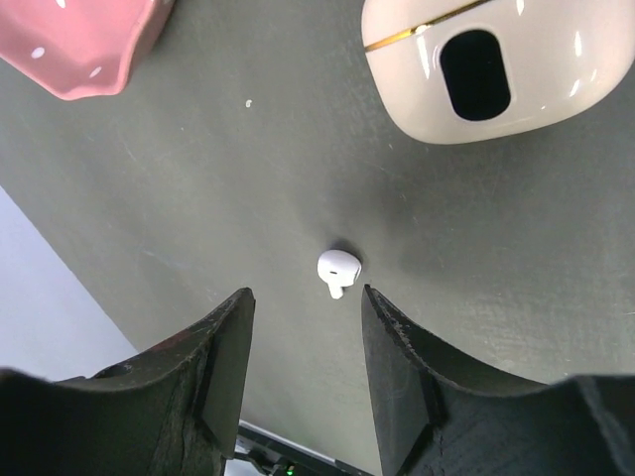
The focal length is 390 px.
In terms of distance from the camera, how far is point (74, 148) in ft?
0.853

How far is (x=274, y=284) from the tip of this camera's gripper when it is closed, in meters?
0.073

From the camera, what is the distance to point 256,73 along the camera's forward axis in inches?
5.56

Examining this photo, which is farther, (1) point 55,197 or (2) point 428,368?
(1) point 55,197

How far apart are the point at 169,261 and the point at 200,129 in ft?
0.442

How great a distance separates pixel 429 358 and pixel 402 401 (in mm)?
11

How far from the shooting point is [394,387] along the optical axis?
90 mm

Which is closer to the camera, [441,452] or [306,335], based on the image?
[441,452]

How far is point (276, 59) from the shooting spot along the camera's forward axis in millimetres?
133

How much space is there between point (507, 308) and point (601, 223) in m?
0.046

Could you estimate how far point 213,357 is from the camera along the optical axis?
8.6 cm

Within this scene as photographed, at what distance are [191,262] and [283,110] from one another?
151 millimetres

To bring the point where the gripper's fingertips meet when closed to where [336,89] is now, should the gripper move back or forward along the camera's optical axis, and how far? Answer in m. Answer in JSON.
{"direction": "back", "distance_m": 0.022}

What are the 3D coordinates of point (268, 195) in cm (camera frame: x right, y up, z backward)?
(-2.2, 2.1, -17.7)

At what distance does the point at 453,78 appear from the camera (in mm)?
83

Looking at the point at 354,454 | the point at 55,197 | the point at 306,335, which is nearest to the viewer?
the point at 306,335

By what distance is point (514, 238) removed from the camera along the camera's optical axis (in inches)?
4.83

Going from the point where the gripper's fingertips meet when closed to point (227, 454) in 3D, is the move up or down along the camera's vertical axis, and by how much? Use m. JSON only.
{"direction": "down", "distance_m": 0.037}

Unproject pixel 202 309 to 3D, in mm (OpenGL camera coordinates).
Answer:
(-88, -53, -299)

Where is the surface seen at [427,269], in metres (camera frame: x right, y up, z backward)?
(0.042, -0.011, -0.150)

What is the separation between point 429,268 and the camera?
0.150 m

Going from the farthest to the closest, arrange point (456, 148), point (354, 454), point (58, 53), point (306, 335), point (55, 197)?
1. point (55, 197)
2. point (354, 454)
3. point (306, 335)
4. point (58, 53)
5. point (456, 148)

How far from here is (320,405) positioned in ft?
0.921

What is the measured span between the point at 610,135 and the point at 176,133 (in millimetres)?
171

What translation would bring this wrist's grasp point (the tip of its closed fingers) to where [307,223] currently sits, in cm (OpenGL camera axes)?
(-0.1, 2.8, -2.4)

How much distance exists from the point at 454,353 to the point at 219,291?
7.97 inches

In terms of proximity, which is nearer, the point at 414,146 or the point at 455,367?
the point at 455,367
